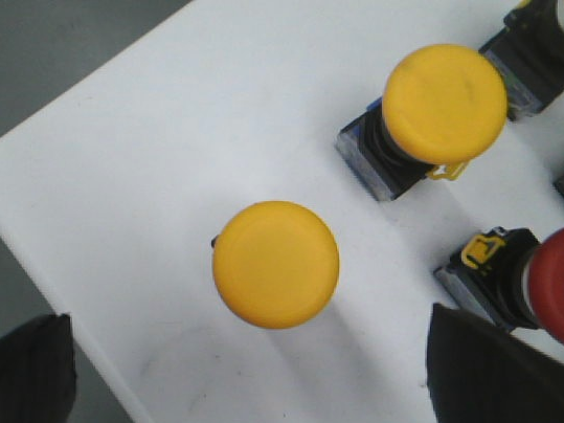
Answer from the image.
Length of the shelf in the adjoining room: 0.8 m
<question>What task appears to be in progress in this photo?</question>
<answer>Probably picking up a small round part</answer>
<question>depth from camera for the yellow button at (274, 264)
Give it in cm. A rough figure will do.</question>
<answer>Approx. 15 centimetres.</answer>
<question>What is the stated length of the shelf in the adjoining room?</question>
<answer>0.8 m</answer>
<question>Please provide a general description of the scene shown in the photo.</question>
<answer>Several round, coloured caps rest on a pale, flat surface, and some of them are attached to dark blocks. Two of the caps are yellow-orange, and a red one is partly visible at the right edge. Dark, blurry gripper fingers appear in the lower corners.</answer>
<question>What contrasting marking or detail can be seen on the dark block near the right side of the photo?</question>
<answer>The block has a small yellow detail on its upper left part.</answer>
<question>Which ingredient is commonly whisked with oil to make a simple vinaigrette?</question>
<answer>Vinegar</answer>
